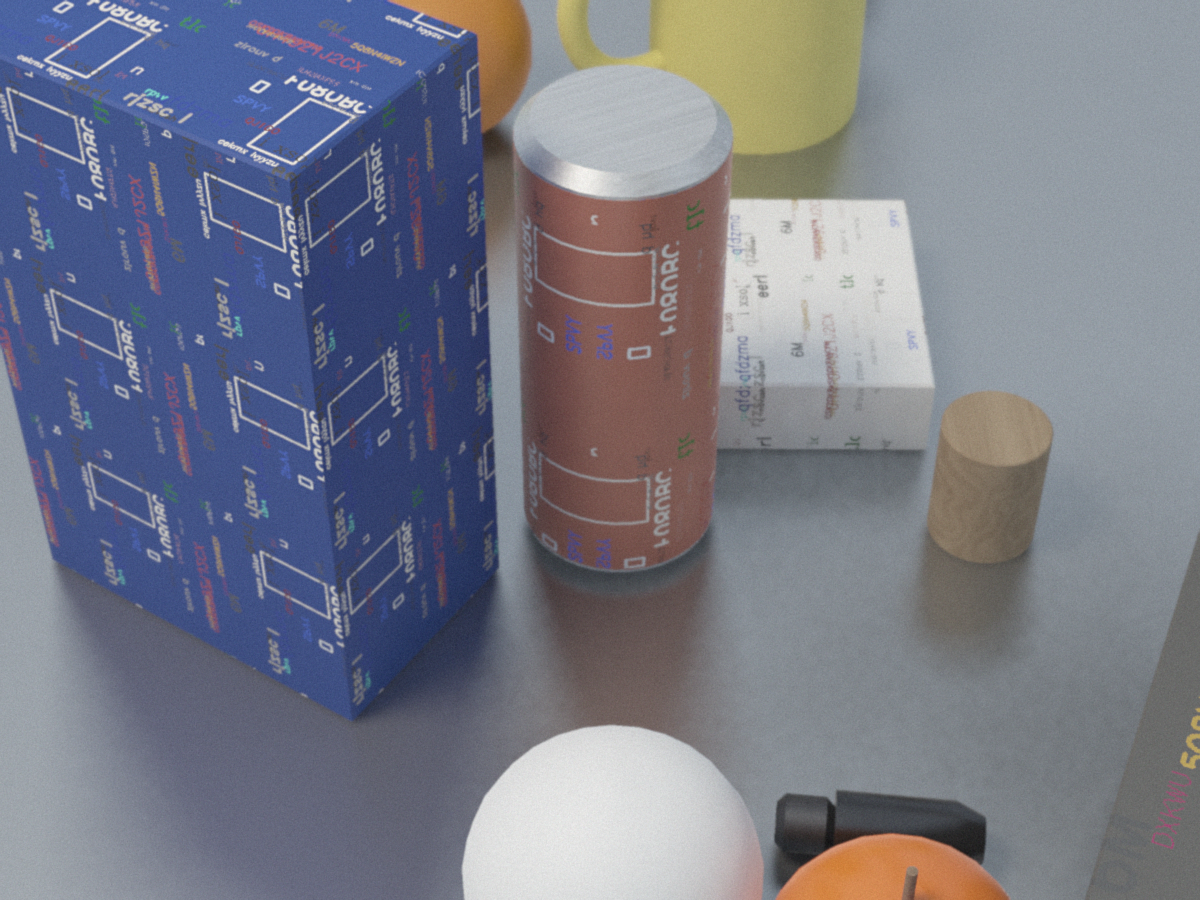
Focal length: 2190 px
<question>Could you tell me how long the can @ (620, 312) is in the real world, in m? No need to be exact.</question>
<answer>0.14</answer>
<question>I'm curious how long the cylinder @ (989, 476) is. In m, please. No need to be exact.</question>
<answer>0.05</answer>
<question>is the can @ (620, 312) thinner than 0.04 meters across
Yes or no?</question>
<answer>No</answer>
<question>the cylinder @ (989, 476) how wide
In m, please. No need to be exact.</question>
<answer>0.03</answer>
